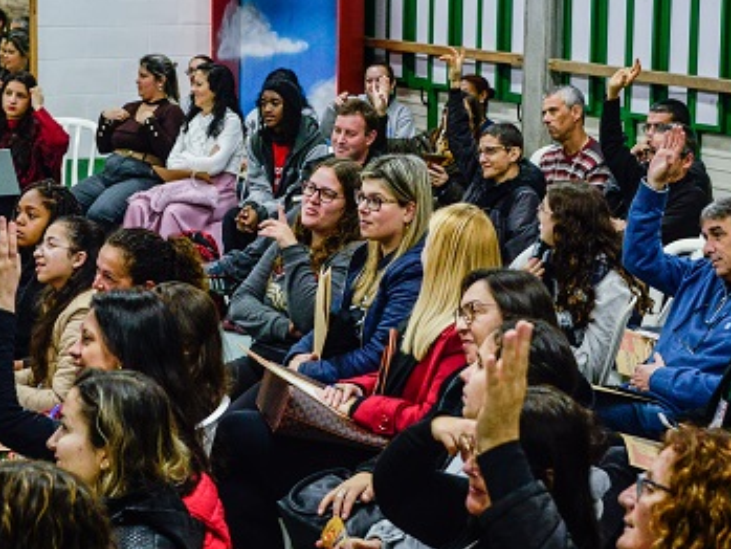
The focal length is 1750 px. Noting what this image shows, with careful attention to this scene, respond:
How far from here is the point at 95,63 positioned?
11.5m

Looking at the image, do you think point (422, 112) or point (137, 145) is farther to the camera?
point (422, 112)

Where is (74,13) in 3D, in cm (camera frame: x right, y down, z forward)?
(-191, -171, 1140)

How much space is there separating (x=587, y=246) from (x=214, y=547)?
205 centimetres

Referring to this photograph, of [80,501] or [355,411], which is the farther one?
[355,411]

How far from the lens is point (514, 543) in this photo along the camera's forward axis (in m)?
2.42

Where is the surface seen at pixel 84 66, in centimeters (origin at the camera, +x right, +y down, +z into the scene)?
(-185, -138, 1148)

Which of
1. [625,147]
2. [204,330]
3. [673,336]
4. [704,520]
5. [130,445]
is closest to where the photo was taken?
[704,520]

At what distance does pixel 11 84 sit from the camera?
8.93 metres

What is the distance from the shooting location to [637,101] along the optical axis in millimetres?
9116

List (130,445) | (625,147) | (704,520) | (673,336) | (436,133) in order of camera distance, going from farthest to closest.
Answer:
(436,133) > (625,147) > (673,336) > (130,445) > (704,520)

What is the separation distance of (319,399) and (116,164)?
480cm

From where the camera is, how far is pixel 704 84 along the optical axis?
8.49 m

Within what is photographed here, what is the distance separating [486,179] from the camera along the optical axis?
23.4 ft

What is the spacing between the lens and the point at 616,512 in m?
3.49

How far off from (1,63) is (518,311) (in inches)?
295

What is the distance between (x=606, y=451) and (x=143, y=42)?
8.17 m

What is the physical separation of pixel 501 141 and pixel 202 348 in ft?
9.50

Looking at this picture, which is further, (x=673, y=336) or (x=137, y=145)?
(x=137, y=145)

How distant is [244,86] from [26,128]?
2.91 meters

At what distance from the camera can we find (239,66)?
11.7m

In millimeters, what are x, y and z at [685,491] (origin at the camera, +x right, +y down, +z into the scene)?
(475, 322, 2612)

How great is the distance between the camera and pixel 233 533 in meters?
4.70
